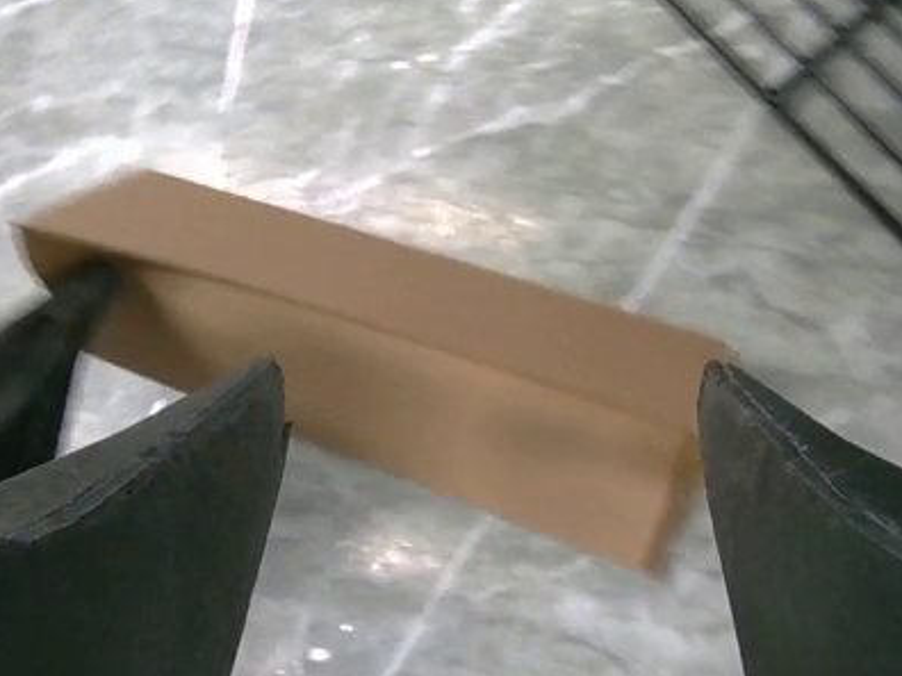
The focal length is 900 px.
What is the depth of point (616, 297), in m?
0.33
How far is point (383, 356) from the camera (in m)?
0.24
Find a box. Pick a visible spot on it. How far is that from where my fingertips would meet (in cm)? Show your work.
Where the fingertips would meet: pixel (488, 384), depth ≈ 14.9 cm
Box: pixel (392, 333), depth ≈ 23.4 cm
Forward = object depth − fingertip depth = 23.4 − 14.9 = 8.5 cm
Right of the fingertips ≈ -2.8 cm
Down from the fingertips ≈ -0.3 cm
Distance = √(forward² + right² + down²) = √(8.5² + (-2.8)² + (-0.3)²) = 9.0 cm
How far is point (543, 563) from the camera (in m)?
0.33
